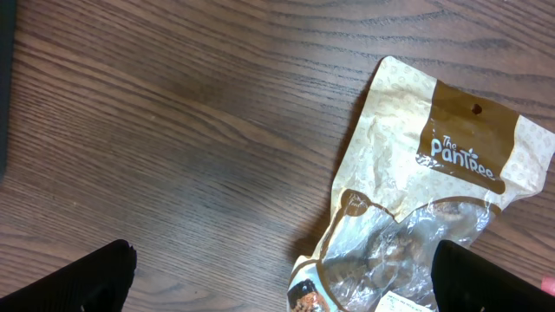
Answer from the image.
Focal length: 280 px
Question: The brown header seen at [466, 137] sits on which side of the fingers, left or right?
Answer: right

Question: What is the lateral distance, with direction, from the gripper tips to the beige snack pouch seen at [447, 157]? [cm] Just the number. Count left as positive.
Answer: -11.7

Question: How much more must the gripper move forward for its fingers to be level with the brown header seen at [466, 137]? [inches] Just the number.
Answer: 4.4

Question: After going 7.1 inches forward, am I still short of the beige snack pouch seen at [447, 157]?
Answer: No.

